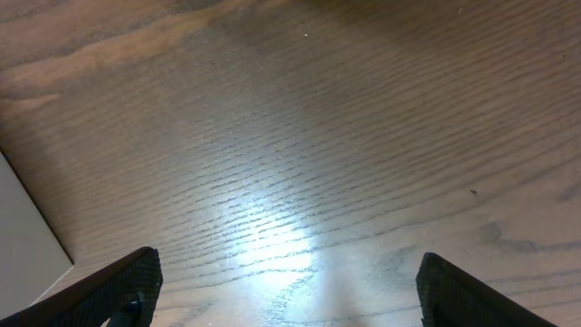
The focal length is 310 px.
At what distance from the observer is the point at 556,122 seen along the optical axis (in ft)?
0.632

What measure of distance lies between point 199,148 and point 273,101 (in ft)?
0.191

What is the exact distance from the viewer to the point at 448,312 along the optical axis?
7.6 centimetres

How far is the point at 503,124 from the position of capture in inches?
7.63

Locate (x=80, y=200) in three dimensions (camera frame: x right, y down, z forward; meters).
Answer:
(-0.150, 0.026, 0.218)

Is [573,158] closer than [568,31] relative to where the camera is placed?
No

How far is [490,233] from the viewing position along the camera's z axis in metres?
0.218

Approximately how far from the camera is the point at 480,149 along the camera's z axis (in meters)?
0.199

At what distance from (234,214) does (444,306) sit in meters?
0.160

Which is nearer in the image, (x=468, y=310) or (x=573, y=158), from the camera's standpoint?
(x=468, y=310)

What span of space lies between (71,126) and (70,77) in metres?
0.032

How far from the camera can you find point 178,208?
0.218 m

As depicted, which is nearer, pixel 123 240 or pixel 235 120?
pixel 235 120

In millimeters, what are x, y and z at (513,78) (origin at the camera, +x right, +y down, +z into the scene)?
(133, -50, 185)

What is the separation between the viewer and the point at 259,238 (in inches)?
8.80

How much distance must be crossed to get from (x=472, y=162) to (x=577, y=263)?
0.376 feet

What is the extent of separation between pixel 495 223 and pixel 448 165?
5.7 centimetres

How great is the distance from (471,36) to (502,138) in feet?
0.218

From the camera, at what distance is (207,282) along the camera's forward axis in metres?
0.237

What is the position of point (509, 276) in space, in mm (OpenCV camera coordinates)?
(161, 83, 228)

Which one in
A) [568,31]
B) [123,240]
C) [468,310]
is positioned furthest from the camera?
[123,240]

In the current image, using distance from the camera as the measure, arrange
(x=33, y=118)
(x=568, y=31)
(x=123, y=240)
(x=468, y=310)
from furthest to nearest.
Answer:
(x=123, y=240) → (x=33, y=118) → (x=568, y=31) → (x=468, y=310)

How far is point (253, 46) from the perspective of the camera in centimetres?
18.3
